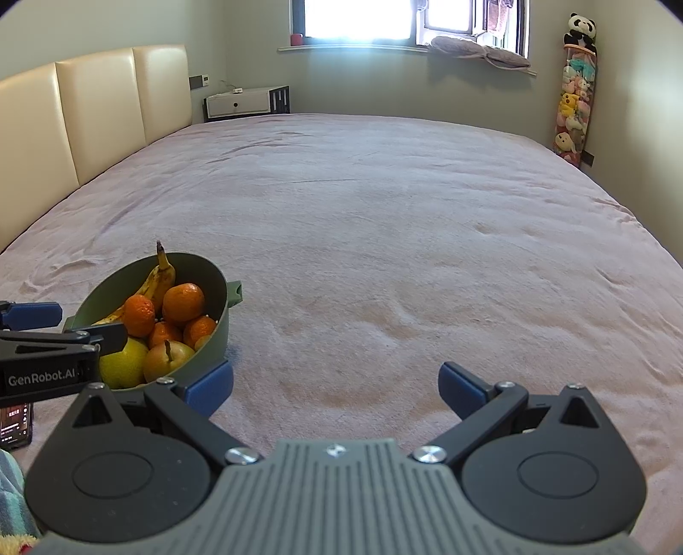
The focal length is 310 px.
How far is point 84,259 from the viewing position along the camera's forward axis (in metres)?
0.495

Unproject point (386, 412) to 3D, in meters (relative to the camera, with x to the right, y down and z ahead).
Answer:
(0.047, 0.117, 0.282)

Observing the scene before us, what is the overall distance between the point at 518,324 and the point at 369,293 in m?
0.198

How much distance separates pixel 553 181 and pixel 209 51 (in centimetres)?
222.7

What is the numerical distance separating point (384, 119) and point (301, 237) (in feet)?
3.643

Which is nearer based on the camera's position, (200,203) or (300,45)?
(200,203)

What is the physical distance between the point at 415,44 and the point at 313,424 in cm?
247.7

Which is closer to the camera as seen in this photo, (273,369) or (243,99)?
(273,369)

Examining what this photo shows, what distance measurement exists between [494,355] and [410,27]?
8.227ft

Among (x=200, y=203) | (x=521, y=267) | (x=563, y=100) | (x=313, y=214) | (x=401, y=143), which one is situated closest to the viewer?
(x=521, y=267)

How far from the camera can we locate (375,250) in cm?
48.8

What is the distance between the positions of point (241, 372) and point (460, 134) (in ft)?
4.262

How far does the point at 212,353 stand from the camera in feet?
0.896

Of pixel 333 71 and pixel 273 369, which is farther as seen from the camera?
pixel 333 71

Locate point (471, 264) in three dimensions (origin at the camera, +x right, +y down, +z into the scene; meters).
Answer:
(0.203, -0.036, 0.454)

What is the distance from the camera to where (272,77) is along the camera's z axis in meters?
1.971

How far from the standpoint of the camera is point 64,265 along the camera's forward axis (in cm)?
47.7

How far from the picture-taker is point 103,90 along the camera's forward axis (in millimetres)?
843

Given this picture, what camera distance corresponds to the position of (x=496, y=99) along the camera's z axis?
72.06 inches

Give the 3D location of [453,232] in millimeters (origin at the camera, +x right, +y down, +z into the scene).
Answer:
(205, -98, 530)

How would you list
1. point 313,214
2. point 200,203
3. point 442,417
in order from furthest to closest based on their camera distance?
1. point 200,203
2. point 313,214
3. point 442,417

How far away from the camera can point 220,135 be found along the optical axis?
4.003 ft

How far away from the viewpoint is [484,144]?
3.516 feet
